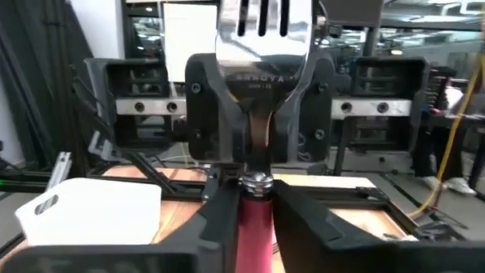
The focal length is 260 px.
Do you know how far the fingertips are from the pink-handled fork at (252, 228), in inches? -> 0.7
